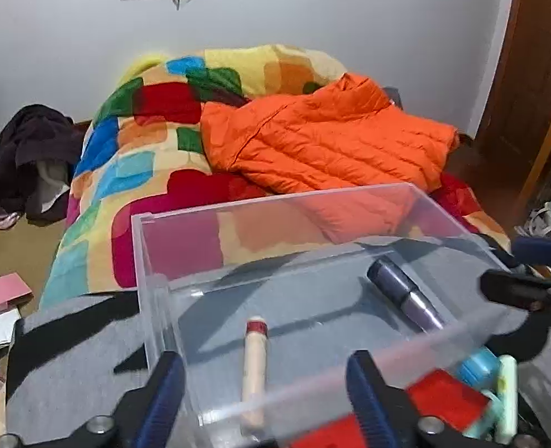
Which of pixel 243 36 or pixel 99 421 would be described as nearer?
pixel 99 421

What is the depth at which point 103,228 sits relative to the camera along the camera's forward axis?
0.450 meters

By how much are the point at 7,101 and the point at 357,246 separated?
5.951 feet

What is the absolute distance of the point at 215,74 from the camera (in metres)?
0.813

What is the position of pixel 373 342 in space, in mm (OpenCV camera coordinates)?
(77, 90, 247)

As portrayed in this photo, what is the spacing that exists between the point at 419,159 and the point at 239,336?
1.535 ft

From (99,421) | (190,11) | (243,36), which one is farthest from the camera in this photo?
(243,36)

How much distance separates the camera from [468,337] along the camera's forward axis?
0.655 feet

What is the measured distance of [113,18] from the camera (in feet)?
4.086

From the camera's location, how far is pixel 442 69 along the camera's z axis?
1.886m

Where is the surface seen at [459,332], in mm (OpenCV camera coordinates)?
(111, 61, 176)

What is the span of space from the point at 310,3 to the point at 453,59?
3.448 feet

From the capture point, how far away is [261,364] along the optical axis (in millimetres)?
203

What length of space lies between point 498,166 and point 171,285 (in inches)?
97.36

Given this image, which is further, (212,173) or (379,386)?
(212,173)

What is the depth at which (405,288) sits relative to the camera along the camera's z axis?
264 millimetres

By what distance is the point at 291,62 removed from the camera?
2.794 feet

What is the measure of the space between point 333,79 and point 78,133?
71.6cm

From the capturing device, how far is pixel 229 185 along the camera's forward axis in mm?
543

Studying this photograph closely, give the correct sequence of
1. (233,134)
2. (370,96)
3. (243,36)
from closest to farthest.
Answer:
(233,134), (370,96), (243,36)

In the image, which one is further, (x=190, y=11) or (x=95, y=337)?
(x=190, y=11)

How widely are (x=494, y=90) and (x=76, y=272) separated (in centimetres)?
260.2

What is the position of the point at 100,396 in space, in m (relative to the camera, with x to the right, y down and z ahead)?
(-0.117, 0.111, 0.184)
